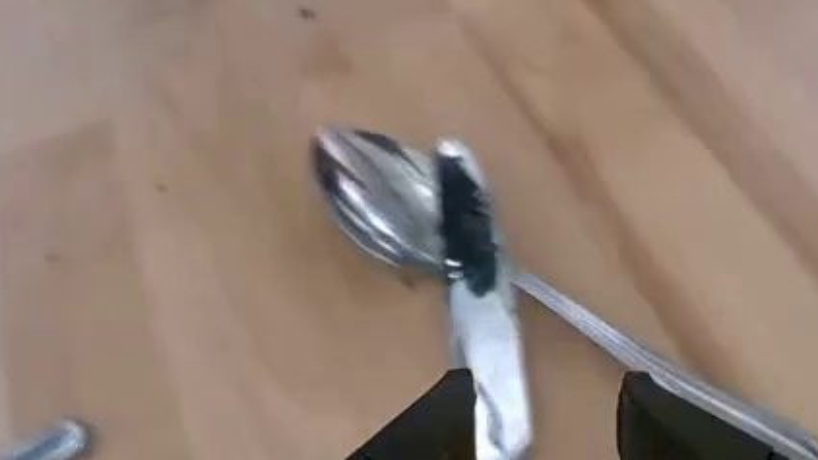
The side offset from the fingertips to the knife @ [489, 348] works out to 0.5 inches to the left.
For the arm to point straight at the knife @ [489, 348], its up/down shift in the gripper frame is 0.8 inches down.
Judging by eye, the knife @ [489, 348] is 7.0 inches from the camera.
